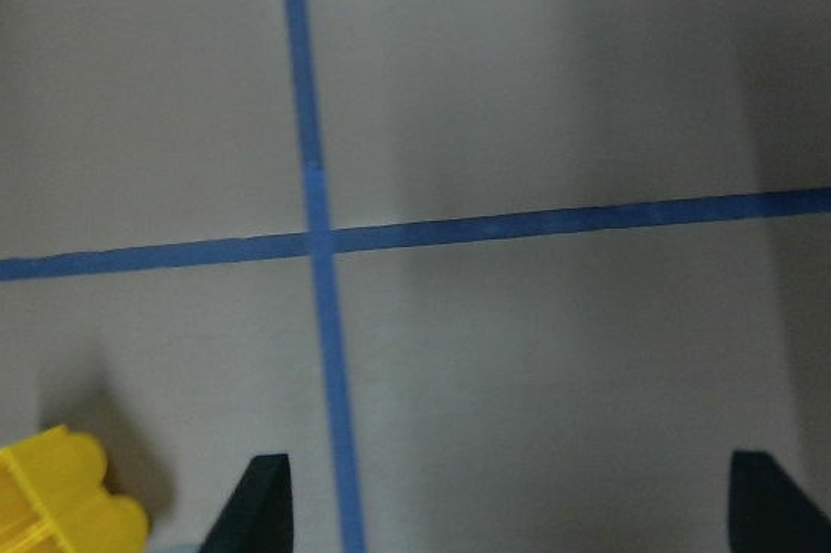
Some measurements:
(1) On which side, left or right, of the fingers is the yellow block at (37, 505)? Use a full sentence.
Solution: The side of the gripper that the yellow block at (37, 505) is on is the left.
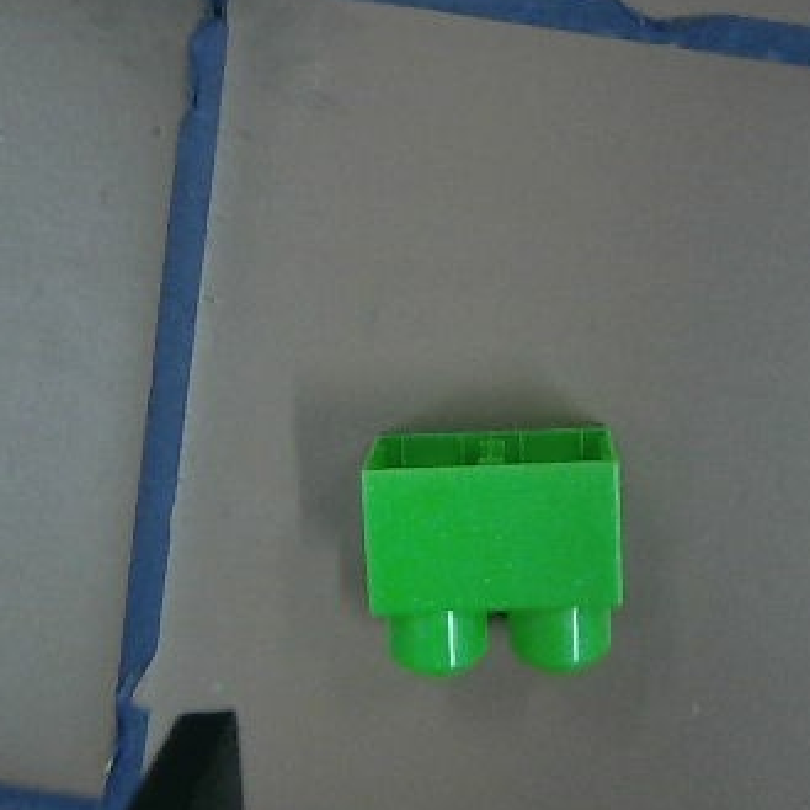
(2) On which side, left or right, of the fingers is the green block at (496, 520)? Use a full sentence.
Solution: The side of the gripper that the green block at (496, 520) is on is the left.
